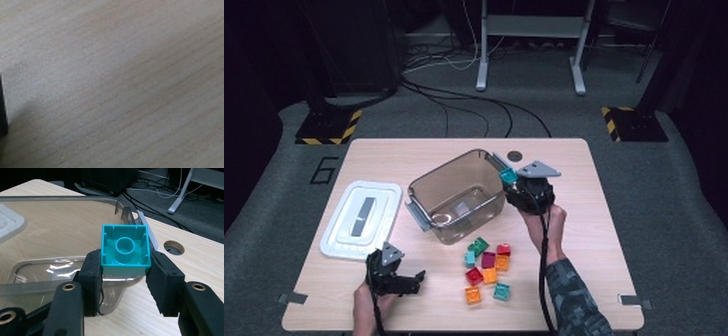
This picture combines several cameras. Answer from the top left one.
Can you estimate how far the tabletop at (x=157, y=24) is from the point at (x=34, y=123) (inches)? 2.0 inches
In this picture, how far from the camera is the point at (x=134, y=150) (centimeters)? 9.8 centimeters
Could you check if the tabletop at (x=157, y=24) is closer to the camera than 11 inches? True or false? True
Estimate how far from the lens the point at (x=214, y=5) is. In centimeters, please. 11.3 centimeters
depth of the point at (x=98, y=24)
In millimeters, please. 113 millimeters
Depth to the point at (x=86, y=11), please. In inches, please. 4.6 inches
